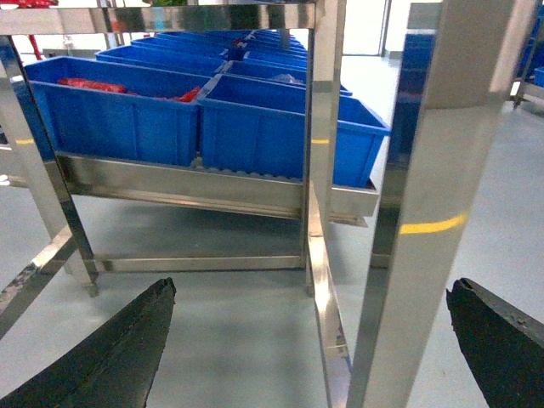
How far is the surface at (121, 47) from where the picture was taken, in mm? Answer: That's 1306 mm.
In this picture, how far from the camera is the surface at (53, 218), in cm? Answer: 80.7 cm or so.
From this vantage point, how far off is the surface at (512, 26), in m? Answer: Its depth is about 0.132 m.
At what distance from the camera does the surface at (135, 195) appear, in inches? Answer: It's 33.9 in away.
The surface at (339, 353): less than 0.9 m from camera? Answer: Yes
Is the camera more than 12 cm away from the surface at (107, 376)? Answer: No
